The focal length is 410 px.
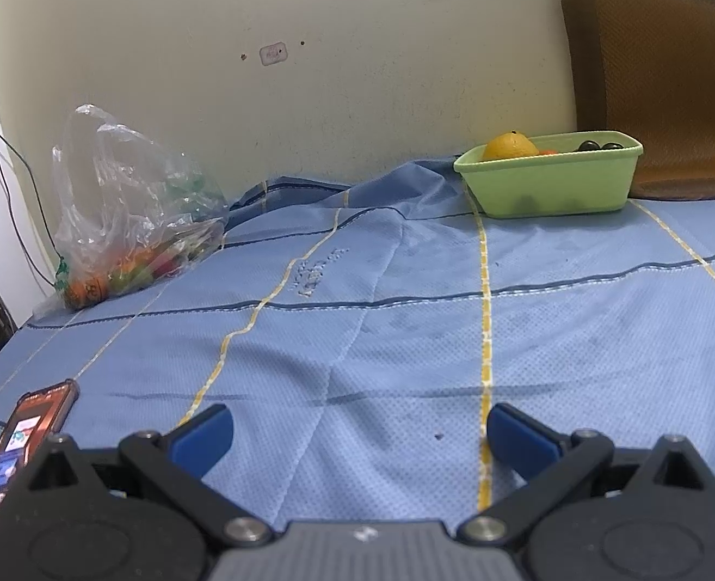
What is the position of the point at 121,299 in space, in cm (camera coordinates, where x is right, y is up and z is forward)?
(-27.2, -0.7, 41.0)

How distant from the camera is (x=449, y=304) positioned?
23.2cm

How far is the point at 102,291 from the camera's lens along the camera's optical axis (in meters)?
0.424

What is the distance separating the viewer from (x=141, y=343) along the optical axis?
291 mm

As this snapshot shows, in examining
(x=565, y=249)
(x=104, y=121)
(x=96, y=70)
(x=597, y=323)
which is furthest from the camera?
(x=96, y=70)

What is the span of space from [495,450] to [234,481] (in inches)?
4.23

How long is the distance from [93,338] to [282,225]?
24.5cm

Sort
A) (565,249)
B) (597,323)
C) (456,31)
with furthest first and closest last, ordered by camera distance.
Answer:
1. (456,31)
2. (565,249)
3. (597,323)

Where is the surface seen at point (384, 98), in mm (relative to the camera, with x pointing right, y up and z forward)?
(31, 228, 442)

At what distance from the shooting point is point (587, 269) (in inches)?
8.84

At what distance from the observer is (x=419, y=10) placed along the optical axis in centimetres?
37.9

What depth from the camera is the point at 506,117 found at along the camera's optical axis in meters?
0.427

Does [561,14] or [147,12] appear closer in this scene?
[561,14]

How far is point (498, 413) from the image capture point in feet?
0.401

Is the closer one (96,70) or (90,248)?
(90,248)

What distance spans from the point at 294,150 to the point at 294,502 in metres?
0.442

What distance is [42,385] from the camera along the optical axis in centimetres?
27.5

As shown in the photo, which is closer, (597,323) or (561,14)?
(597,323)

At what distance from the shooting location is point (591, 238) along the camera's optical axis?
10.19 inches

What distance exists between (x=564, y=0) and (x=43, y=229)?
35.57 inches

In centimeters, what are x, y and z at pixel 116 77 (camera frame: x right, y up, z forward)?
(-35.1, 31.5, 45.3)

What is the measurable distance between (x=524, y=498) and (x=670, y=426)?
10.3 centimetres

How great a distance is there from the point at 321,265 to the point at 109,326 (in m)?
0.227
